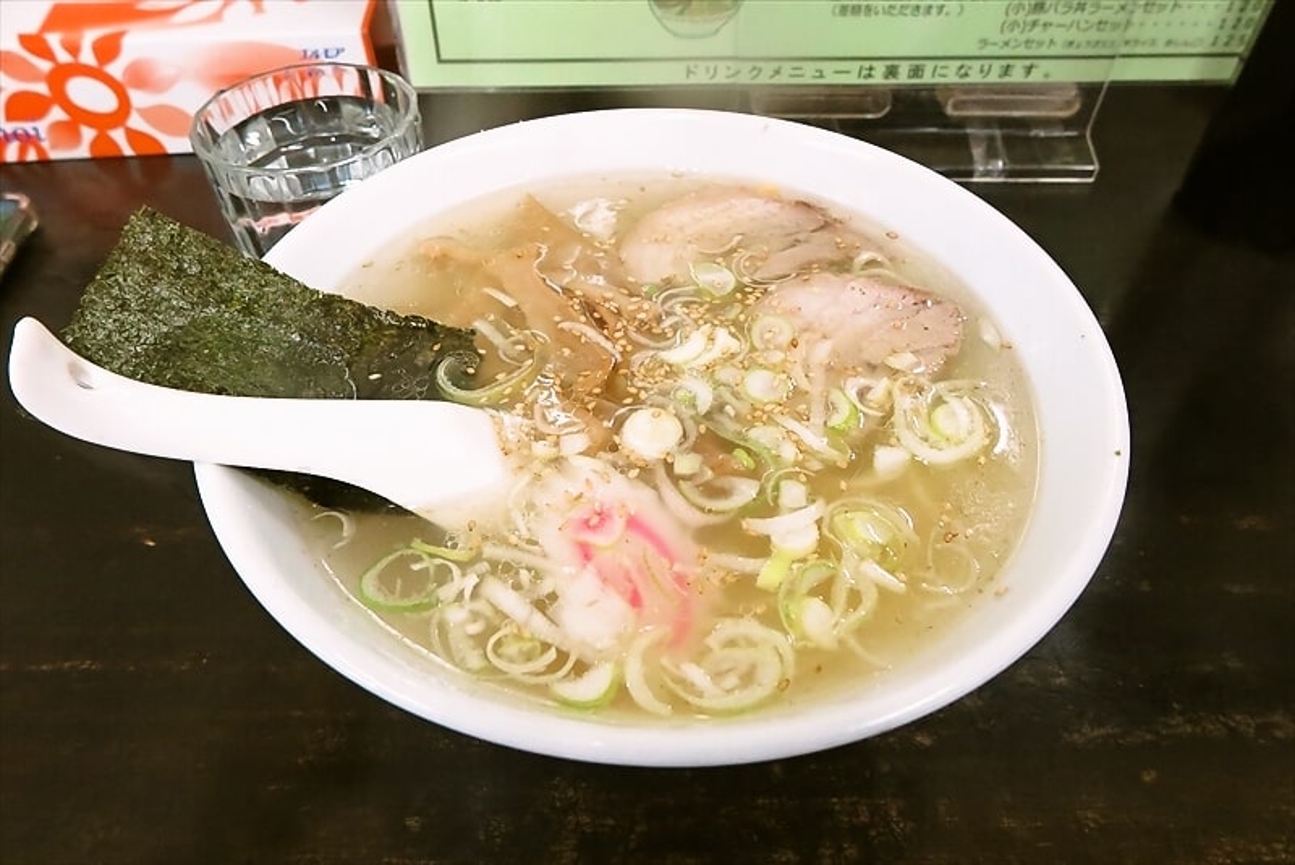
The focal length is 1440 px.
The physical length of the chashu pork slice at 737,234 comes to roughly 65 mm.
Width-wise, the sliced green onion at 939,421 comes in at 20 mm.
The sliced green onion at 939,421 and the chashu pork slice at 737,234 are 79 mm apart.
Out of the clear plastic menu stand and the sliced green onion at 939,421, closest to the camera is the sliced green onion.
